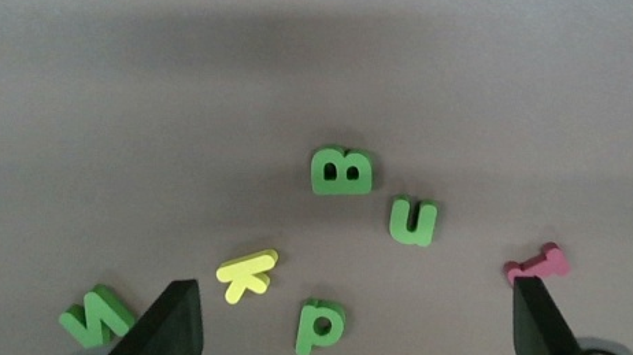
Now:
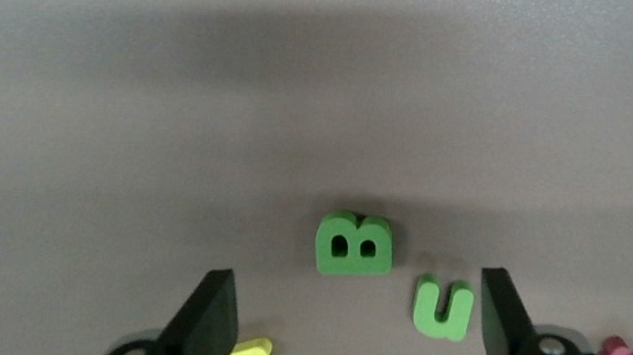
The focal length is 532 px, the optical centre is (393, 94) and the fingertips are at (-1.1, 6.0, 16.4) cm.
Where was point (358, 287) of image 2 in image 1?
[344, 203]
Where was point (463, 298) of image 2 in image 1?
[429, 211]
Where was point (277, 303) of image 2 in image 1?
[281, 220]
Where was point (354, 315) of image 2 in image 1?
[342, 228]
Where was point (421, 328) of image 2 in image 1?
[395, 236]
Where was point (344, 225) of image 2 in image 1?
[333, 155]
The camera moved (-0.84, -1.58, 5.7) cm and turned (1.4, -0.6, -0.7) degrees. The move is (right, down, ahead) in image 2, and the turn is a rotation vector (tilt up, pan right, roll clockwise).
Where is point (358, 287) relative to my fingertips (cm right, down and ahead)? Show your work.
Match in image 1: (344, 203)
Lens distortion: small
With the camera's turn undone = (344, 203) rotated by (-1.4, 0.6, 0.7) degrees = (348, 216)
Parallax in y = 216 - 287 = -71 px
Pixels from centre = 216 - 94 = 122 px
Depth = (focal length × move down - pixels from centre × move ahead) / parallax = (532 × (-1.58) - 122 × 5.7) / (-71) = (-840.56 - 695.4) / (-71) = -1535.96 / (-71) = 21.6 cm
Right of the camera = (x - centre x) × depth / focal length = (358 - 393) × 21.6 / 532 = -1.4 cm
Down from the camera = (y - centre y) × depth / focal length = (287 - 94) × 21.6 / 532 = 7.8 cm
From the fingertips = (right, down, depth) - fingertips = (-1.4, 7.8, 21.6) - (-1.1, 6.0, 16.4) = (-0.3, 1.8, 5.2) cm
Between the fingers? no
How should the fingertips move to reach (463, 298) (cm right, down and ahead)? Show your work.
Match in image 1: (429, 211)
Lens distortion: small
With the camera's turn undone = (429, 211) rotated by (-1.4, 0.6, 0.7) degrees = (433, 225)
Parallax in y = 225 - 298 = -73 px
Pixels from centre = 225 - 94 = 131 px
Depth = (focal length × move down - pixels from centre × move ahead) / parallax = (532 × (-1.58) - 131 × 5.7) / (-73) = (-840.56 - 746.7) / (-73) = -1587.26 / (-73) = 21.7 cm
Right of the camera = (x - centre x) × depth / focal length = (463 - 393) × 21.7 / 532 = 2.9 cm
Down from the camera = (y - centre y) × depth / focal length = (298 - 94) × 21.7 / 532 = 8.3 cm
From the fingertips = (right, down, depth) - fingertips = (2.9, 8.3, 21.7) - (-1.1, 6.0, 16.4) = (4.0, 2.3, 5.3) cm
Between the fingers? no
